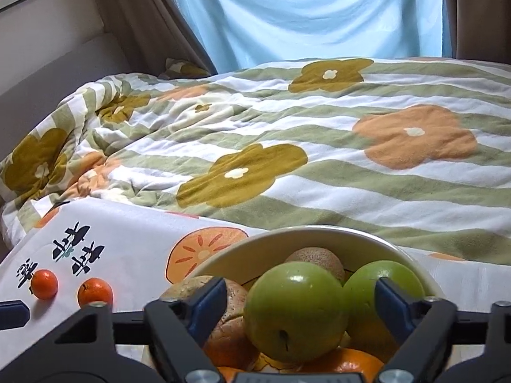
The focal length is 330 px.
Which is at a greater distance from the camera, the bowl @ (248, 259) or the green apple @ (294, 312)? The bowl
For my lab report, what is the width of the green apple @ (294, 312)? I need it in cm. Approx. 5.1 cm
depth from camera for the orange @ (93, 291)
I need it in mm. Approx. 259 mm
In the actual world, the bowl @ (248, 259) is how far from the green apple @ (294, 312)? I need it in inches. Approx. 4.4 in
